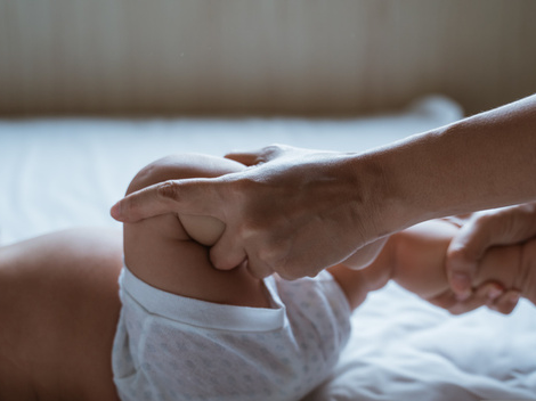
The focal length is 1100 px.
How much more distant from the viewpoint is the surface at (47, 210) than the white diaper at (224, 353)? Tell me briefly.
Around 29.3 centimetres deeper.
Is it the case that the surface at (489, 277) is closer to the camera than the surface at (147, 318)?
No
What's the camera depth reading for the surface at (195, 266)? Tell me briefly.
Roughly 69.5 centimetres.
Kindly provide the distance between the white diaper at (224, 353) and the surface at (489, 277). Tell me briefly.
~22.2 centimetres
